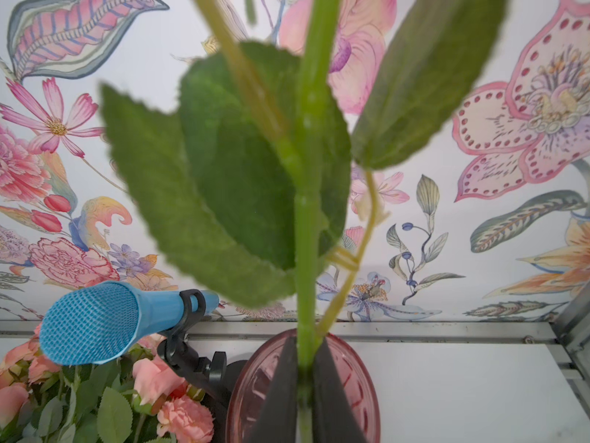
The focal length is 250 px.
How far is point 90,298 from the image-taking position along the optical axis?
6.06 inches

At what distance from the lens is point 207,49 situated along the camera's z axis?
0.626 ft

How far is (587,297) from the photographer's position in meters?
0.312

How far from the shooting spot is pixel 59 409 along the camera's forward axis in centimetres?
35.1

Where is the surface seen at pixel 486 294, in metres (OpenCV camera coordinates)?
(0.270, 0.094, 0.343)

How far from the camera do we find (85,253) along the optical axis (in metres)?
0.391

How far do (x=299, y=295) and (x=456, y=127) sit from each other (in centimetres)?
21.6

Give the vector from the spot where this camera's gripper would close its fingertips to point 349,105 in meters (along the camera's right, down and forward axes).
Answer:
(0.043, -0.139, 0.108)

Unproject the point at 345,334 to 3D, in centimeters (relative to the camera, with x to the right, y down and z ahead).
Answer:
(8.4, 17.2, 41.0)

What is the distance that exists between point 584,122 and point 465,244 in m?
0.144

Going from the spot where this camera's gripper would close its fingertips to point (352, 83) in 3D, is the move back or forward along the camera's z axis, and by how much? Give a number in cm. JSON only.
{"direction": "forward", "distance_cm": 9.7}

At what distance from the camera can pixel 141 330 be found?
17.9 centimetres

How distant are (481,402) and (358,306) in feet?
0.584

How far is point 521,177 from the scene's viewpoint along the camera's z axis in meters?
0.228

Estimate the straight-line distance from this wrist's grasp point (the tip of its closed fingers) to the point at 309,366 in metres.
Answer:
0.020

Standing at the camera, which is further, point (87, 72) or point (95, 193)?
point (95, 193)

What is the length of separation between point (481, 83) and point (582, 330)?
0.370m

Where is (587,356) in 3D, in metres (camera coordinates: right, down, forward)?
(0.395, 0.169, 0.328)

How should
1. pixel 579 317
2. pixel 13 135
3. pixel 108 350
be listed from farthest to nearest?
pixel 579 317 > pixel 13 135 > pixel 108 350

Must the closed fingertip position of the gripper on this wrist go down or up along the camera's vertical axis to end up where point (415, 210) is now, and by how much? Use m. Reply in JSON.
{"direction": "up", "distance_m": 0.059}

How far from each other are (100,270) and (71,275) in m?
0.072

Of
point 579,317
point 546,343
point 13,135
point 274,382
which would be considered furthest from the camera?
point 546,343

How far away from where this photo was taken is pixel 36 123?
25.4 cm

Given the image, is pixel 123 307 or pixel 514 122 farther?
pixel 514 122

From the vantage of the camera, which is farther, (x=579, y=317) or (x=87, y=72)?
(x=579, y=317)

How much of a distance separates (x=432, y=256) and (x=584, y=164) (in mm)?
157

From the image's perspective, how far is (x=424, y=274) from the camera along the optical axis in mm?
331
